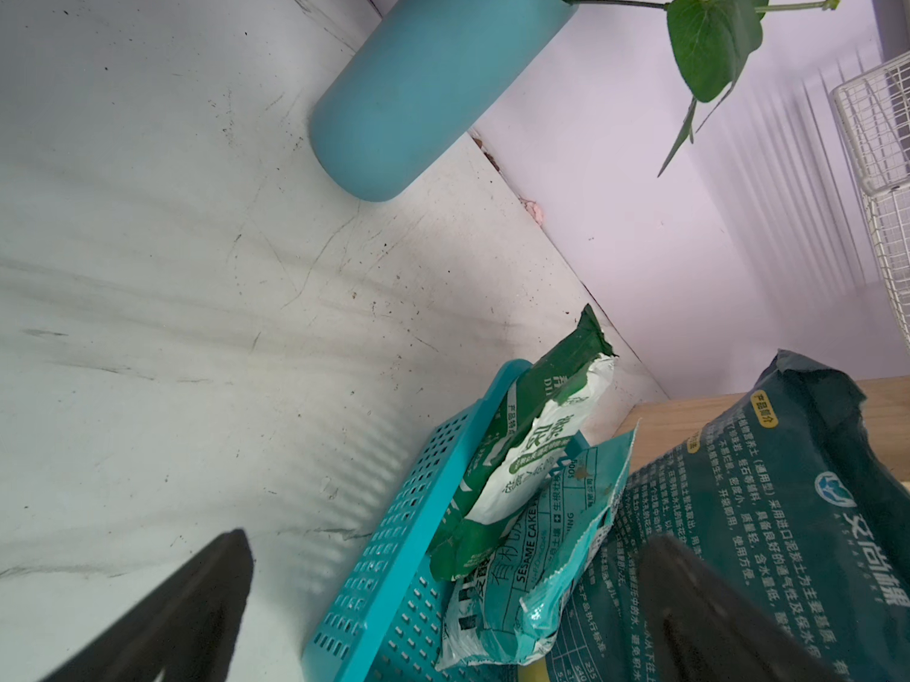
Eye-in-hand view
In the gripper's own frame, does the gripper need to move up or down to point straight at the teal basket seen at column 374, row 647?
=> Down
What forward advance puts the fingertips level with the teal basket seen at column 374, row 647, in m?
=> Around 0.045 m
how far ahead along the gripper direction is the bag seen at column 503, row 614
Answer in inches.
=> Around 3.5 in
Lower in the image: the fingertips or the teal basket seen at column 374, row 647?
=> The teal basket seen at column 374, row 647
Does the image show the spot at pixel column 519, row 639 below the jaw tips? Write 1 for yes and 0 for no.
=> 1
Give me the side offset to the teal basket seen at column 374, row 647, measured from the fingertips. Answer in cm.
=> Left by 3.6 cm
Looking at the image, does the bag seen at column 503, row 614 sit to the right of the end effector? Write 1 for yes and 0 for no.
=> 1
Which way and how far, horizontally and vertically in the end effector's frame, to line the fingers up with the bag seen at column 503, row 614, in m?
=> Right by 0.032 m, down by 0.176 m
